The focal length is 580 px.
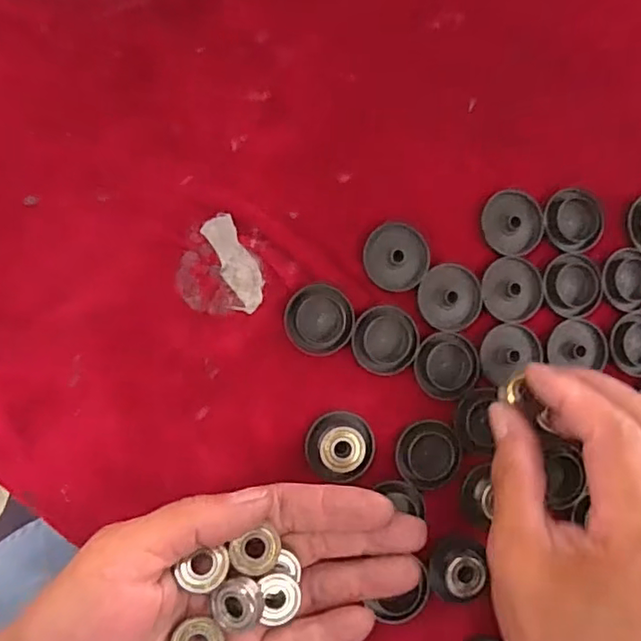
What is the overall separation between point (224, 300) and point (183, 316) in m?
0.021

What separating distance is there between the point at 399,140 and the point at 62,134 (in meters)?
0.161

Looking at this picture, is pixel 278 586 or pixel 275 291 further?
pixel 275 291

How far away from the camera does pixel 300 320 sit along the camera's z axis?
27.4 centimetres

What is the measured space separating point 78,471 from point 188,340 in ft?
0.248

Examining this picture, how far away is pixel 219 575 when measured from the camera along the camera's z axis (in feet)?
0.754

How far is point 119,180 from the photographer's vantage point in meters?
0.269

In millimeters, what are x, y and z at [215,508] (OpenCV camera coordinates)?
(-40, 72, 222)

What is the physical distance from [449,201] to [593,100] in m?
0.100

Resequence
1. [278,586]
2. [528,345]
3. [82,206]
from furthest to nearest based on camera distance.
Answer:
1. [528,345]
2. [82,206]
3. [278,586]

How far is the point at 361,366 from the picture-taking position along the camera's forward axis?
28.0 centimetres

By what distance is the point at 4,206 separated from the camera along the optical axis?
10.27 inches

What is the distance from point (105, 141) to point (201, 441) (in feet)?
0.484

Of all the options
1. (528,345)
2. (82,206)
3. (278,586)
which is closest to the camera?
(278,586)

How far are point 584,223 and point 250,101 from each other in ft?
0.597

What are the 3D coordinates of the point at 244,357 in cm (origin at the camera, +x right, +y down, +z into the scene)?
(-3.6, 1.8, 27.4)

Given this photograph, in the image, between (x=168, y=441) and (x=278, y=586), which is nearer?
(x=278, y=586)

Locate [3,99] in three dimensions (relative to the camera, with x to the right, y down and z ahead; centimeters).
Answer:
(-14.5, -10.1, 26.3)

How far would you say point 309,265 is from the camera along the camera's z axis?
0.915 feet

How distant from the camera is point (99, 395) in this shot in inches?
10.42

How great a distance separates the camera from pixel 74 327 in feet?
0.867

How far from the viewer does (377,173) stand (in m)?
0.287

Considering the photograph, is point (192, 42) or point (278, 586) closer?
point (278, 586)
